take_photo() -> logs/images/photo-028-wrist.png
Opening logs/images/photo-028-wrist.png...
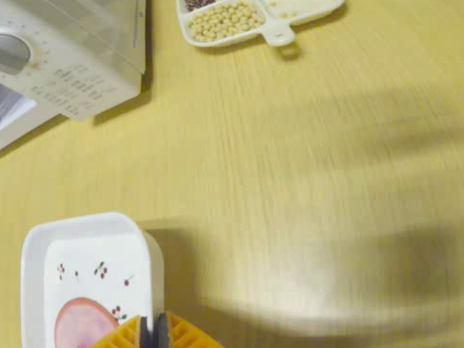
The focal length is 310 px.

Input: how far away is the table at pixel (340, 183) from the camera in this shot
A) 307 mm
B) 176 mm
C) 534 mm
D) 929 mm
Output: B
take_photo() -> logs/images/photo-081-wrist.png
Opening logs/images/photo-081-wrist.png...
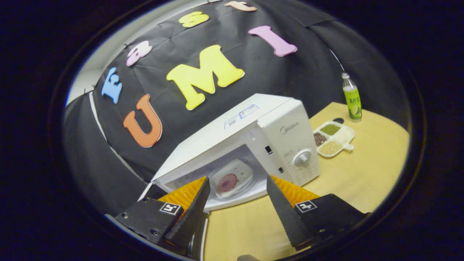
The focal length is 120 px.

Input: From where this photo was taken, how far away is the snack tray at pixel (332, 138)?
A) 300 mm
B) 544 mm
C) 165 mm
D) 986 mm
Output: A
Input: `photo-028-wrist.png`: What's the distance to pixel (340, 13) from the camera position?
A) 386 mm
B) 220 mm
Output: B
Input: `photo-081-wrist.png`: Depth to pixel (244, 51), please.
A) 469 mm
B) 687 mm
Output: A
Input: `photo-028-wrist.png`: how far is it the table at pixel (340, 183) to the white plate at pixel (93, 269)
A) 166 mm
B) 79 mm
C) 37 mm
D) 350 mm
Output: A
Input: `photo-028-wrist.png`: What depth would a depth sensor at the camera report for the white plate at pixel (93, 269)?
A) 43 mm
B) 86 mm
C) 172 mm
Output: C
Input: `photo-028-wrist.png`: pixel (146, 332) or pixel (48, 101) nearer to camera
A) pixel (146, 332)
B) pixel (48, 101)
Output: A
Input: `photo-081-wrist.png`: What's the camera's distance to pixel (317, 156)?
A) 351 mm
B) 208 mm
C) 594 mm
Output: B
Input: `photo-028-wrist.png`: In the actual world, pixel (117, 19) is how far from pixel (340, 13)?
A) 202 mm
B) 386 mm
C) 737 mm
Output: A
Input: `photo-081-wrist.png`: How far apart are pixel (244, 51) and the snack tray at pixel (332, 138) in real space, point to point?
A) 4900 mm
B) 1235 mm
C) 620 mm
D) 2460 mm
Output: C
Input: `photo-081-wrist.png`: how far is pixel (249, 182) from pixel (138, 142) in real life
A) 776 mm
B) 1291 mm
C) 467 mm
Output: A
